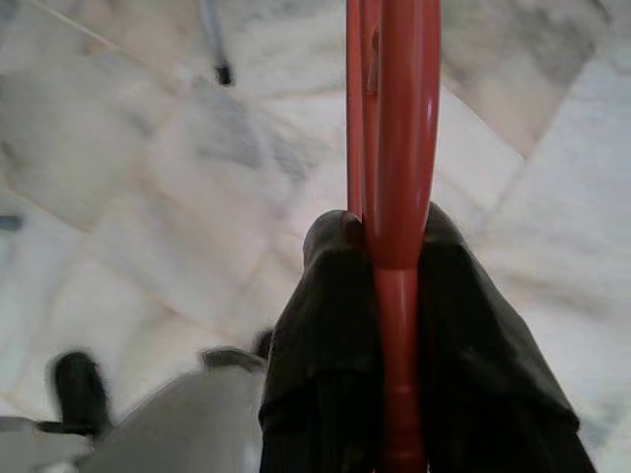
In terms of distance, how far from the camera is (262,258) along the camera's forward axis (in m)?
0.645

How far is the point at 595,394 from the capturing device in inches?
24.56

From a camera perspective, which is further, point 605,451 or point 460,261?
point 605,451

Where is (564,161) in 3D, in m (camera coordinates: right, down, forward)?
(0.419, -0.118, 0.665)

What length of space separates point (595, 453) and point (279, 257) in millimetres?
578

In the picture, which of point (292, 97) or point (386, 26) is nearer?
point (386, 26)

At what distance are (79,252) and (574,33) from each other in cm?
92.4

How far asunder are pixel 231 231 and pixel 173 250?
3.93 inches

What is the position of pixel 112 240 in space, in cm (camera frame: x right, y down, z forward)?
(-33.3, 1.6, 65.0)

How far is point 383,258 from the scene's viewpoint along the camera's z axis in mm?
66

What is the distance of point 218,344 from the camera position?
0.629 m

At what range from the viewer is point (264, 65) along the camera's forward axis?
684 millimetres

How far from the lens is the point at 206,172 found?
0.662 metres

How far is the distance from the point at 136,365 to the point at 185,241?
20.9 cm

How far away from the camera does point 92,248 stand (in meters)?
0.649

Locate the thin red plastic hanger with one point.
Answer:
[393,177]

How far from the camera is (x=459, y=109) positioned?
675 millimetres

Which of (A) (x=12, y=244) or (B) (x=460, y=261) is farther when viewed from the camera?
(A) (x=12, y=244)
